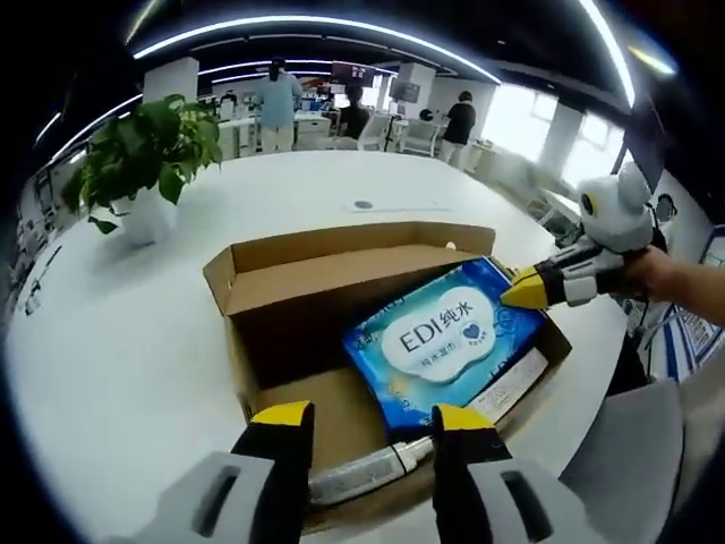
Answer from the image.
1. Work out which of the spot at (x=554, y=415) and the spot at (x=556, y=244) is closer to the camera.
spot at (x=554, y=415)
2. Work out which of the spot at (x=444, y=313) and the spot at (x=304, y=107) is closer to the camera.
spot at (x=444, y=313)
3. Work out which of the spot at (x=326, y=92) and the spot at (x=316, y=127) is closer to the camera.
spot at (x=316, y=127)
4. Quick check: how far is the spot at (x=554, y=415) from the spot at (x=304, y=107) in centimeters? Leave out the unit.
579.4
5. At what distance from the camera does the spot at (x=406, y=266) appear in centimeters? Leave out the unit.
23.7
